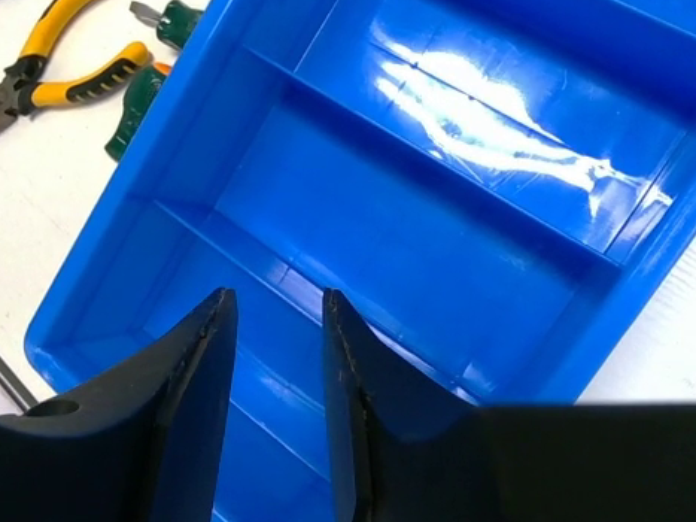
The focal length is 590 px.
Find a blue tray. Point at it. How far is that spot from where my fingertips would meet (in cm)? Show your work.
Where the fingertips would meet: at (278, 302), depth: about 14.9 cm
Blue tray: at (462, 100), depth: about 28.7 cm
Ahead = object depth - fingertip depth = 28.7 - 14.9 = 13.8 cm
Right of the fingertips: about 8.5 cm
Down from the fingertips: about -8.4 cm
Total distance = sqrt(ahead^2 + right^2 + down^2) = sqrt(13.8^2 + 8.5^2 + (-8.4)^2) = 18.3 cm
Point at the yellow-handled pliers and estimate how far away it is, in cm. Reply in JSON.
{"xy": [20, 94], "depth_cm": 36.8}
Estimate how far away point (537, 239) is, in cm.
27.1
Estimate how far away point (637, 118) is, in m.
0.261
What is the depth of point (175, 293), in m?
0.334
